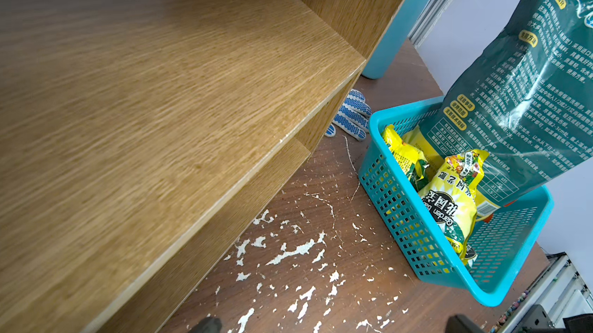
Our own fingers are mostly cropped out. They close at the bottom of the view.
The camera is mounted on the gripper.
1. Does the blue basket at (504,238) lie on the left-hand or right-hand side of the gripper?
right
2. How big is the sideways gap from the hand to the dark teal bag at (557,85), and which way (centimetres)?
right by 28.9 centimetres
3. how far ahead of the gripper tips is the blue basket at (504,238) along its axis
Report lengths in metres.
0.249 metres
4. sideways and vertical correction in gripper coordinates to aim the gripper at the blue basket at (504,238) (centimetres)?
right by 28.3 centimetres / down by 14.5 centimetres
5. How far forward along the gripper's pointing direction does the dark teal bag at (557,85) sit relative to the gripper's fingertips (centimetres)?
26.2 centimetres
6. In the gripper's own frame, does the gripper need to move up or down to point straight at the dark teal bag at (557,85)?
up
